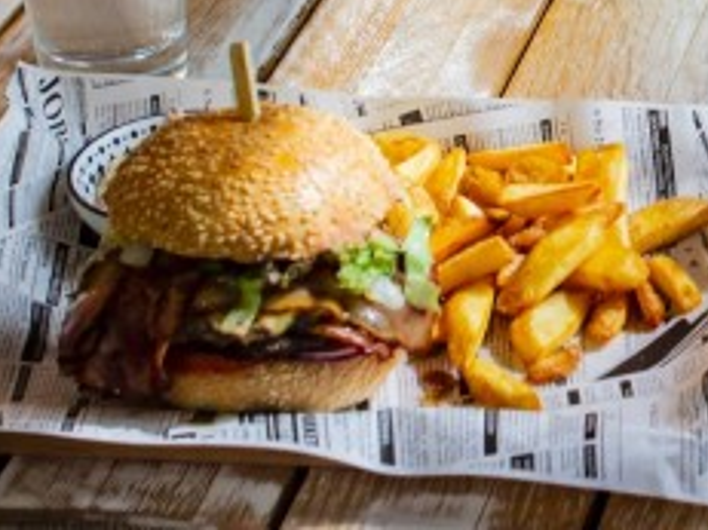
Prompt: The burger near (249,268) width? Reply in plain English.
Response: The burger near (249,268): about 0.13 m.

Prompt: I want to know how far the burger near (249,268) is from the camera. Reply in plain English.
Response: Depth: 1.58 m.

